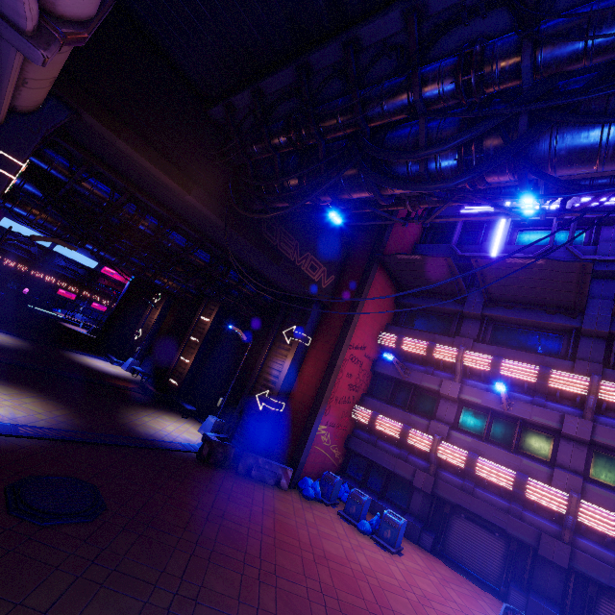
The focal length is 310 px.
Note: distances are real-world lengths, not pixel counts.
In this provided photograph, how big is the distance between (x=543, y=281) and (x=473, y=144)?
32.4 ft

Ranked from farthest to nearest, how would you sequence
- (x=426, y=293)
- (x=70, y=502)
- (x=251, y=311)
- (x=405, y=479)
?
(x=251, y=311) > (x=426, y=293) > (x=405, y=479) > (x=70, y=502)

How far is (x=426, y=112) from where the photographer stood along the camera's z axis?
6848 mm

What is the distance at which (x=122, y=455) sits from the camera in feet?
36.2

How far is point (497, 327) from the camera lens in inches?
653

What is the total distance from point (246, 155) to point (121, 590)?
1214 cm

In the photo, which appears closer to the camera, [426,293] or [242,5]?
[242,5]

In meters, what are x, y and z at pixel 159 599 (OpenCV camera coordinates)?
(-2.86, 5.62, 5.92)

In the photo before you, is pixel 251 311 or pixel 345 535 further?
pixel 251 311

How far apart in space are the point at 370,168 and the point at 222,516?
11.3 m

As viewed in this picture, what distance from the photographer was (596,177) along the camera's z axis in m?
9.93

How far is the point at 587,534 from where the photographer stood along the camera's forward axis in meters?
11.6

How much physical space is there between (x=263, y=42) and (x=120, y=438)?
1432 centimetres

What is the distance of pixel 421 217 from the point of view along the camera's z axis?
15.0 metres

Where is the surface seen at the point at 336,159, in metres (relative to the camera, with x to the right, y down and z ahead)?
(0.86, -4.32, 9.02)

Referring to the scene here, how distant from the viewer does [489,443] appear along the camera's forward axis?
1438 cm

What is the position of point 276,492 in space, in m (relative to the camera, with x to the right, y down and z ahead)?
(-1.36, 8.06, 13.40)

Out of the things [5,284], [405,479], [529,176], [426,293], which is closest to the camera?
[529,176]

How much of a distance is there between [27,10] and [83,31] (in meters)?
0.98

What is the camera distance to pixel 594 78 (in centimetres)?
525

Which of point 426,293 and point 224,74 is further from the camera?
point 426,293

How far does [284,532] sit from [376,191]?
444 inches

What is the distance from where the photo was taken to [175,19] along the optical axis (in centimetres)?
872
